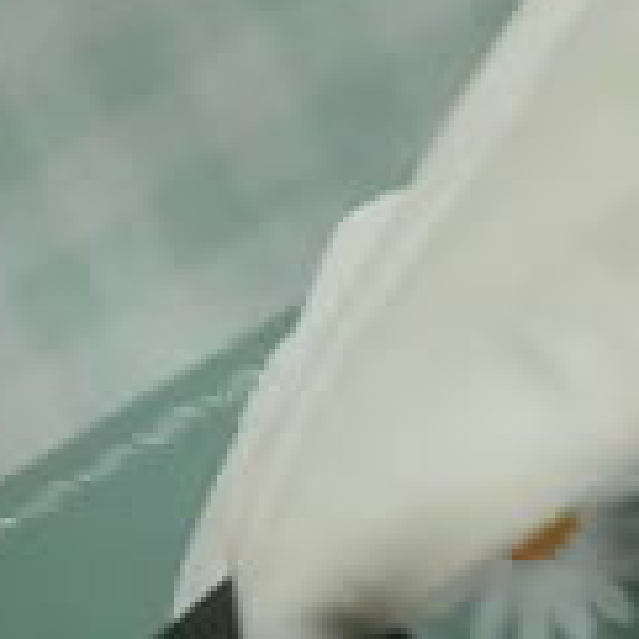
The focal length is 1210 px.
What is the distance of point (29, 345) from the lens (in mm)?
582

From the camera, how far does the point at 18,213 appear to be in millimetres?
582

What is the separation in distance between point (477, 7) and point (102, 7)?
0.571 feet

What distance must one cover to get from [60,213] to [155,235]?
0.049 metres

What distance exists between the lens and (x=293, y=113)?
1.797 feet

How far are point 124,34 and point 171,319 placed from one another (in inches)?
5.29

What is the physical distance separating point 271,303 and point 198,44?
0.406 ft

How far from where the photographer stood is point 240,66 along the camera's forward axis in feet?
1.816

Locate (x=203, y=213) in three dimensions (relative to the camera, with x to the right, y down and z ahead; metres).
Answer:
(-0.054, -0.049, 0.562)

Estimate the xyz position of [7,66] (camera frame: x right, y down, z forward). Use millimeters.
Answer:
(-149, -121, 578)

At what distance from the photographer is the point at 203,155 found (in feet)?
1.840

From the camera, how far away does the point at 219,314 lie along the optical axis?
55.3 cm

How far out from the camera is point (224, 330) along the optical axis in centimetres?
55.3

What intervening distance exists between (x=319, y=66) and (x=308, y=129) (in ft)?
0.092

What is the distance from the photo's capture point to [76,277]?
57.6 centimetres

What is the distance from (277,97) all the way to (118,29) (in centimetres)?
8.4

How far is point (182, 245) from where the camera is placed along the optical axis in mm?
564

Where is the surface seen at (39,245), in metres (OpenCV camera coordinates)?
(-0.135, -0.036, 0.580)
